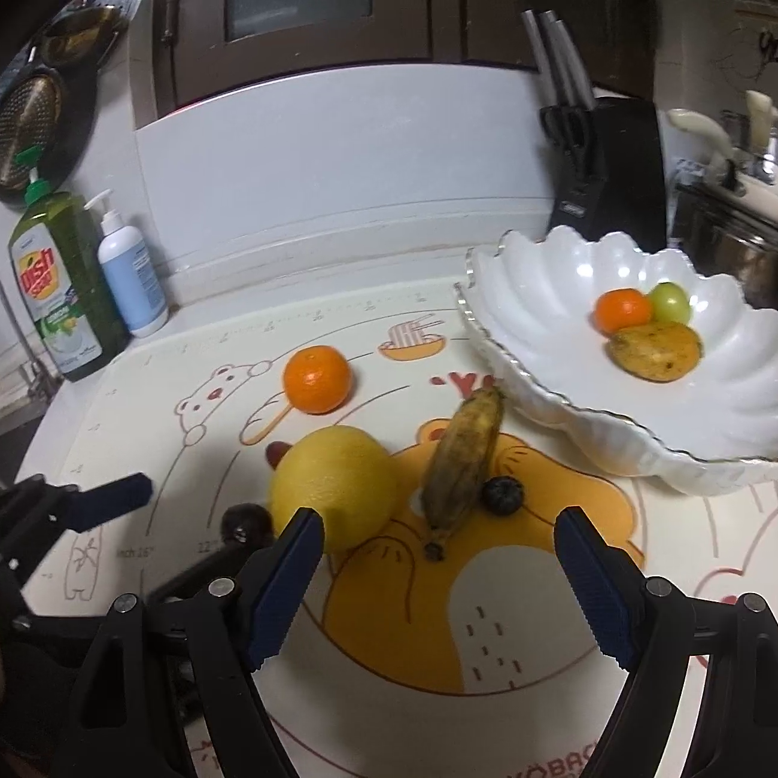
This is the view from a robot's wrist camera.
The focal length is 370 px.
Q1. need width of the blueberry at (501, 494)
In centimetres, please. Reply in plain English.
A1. The real width of the blueberry at (501, 494) is roughly 2.2 centimetres.

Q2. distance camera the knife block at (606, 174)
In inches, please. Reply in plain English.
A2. From the viewpoint of this photo, the knife block at (606, 174) is 12.3 inches away.

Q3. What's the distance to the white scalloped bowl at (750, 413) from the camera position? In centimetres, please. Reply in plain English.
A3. The camera is separated from the white scalloped bowl at (750, 413) by 20.4 centimetres.

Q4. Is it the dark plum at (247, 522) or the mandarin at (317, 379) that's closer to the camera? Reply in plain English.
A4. From the camera's viewpoint, the closer of the dark plum at (247, 522) and the mandarin at (317, 379) is the dark plum.

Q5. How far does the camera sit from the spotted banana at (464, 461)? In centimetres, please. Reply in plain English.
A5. The distance between the lens and the spotted banana at (464, 461) is 17.6 centimetres.

